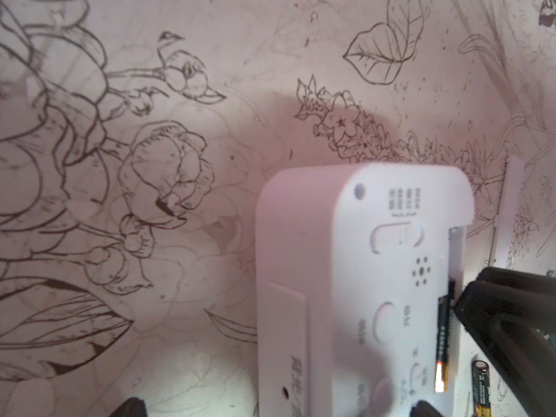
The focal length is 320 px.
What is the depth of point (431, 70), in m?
0.175
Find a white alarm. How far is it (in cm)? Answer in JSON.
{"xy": [332, 328], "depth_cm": 8.6}
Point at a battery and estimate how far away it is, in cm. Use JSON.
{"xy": [443, 333], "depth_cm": 12.2}
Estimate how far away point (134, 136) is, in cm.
9.7
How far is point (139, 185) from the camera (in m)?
0.099
